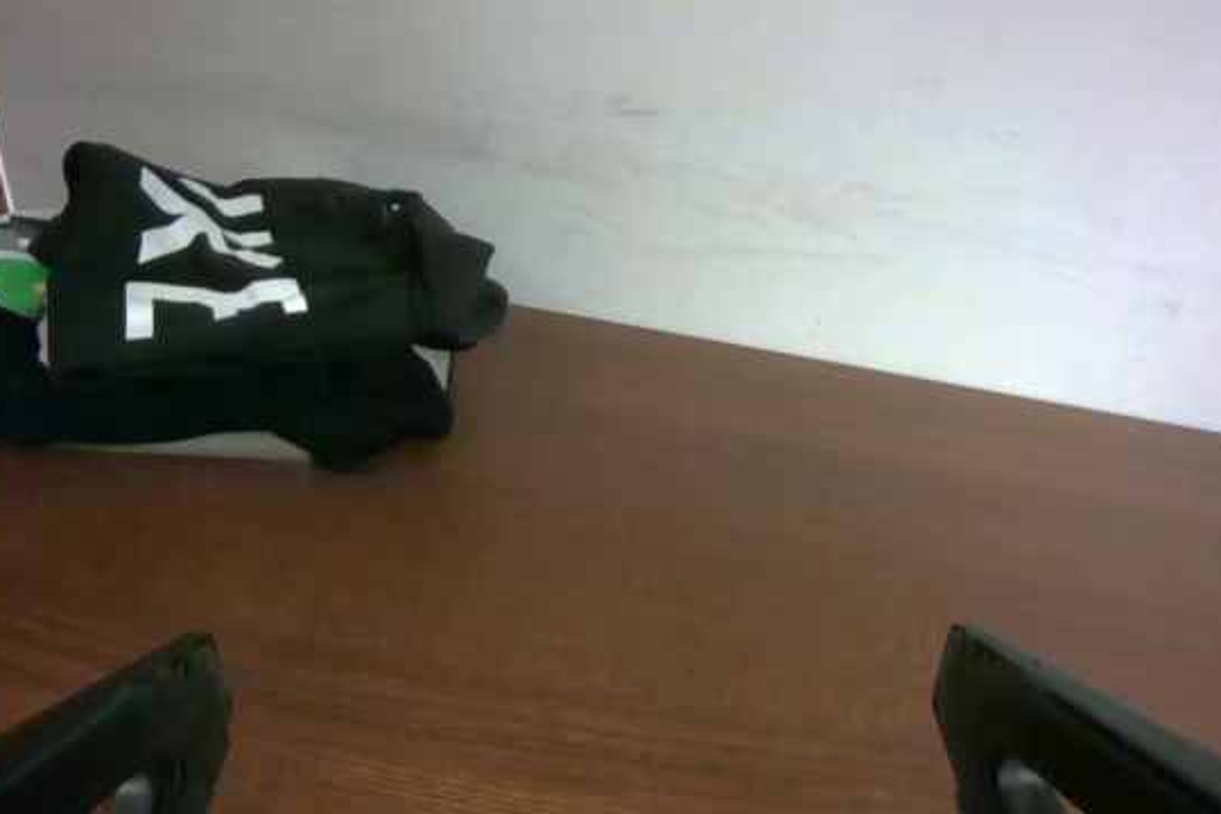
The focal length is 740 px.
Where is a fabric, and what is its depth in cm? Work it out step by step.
Position in the image: (265, 272)
Endpoints: (47, 265), (478, 239)
Size in pixels = √((478 - 47)² + (265 - 239)²) = 432 px
Physical size ≈ 22.9 cm
Distance from the camera = focal length × physical size / size in pixels = 740 × 22.9 / 432 = 39.2 cm
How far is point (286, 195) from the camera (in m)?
0.482
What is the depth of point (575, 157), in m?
0.568
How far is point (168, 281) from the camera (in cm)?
37.3
